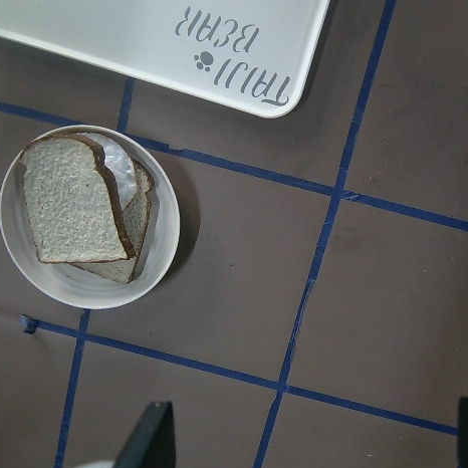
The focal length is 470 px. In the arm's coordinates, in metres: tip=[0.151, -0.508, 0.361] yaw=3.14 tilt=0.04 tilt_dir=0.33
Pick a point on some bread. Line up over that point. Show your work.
Bread: pixel (76, 220)
Spot straight below the gripper: (302, 251)
Offset right in the picture ≈ -0.237 m
Offset up in the picture ≈ 0.044 m
Picture right, in the arm's axes = (cos(yaw), sin(yaw)) = (cos(3.14), sin(3.14)) = (-1.000, 0.002)
Picture up, in the arm's axes = (-sin(yaw), cos(yaw)) = (-0.002, -1.000)
Move = offset right * picture right + offset up * picture up = -0.237 * (-1.000, 0.002) + 0.044 * (-0.002, -1.000) = (0.237, -0.044) m
New position = tip + move = (0.151, -0.508) + (0.237, -0.044) = (0.388, -0.552) m
Length of the move = sqrt(0.237^2 + (-0.044)^2) = 0.241 m
Lined up to begin with (within 0.02 m)? 0.241 >= 0.02, so no
